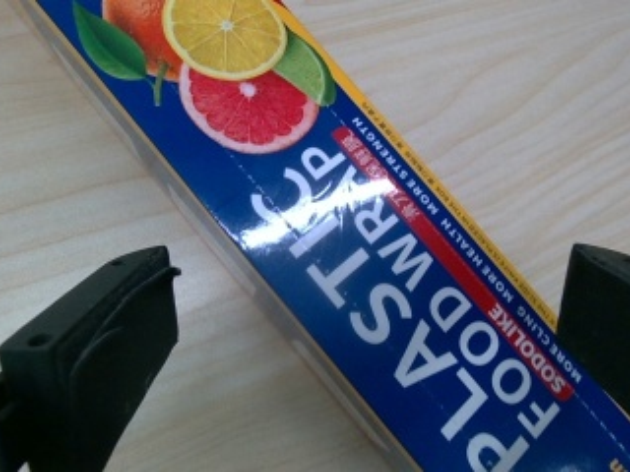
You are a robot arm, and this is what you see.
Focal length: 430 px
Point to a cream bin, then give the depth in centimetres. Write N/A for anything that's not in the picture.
N/A
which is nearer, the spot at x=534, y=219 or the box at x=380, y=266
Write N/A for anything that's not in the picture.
the box at x=380, y=266
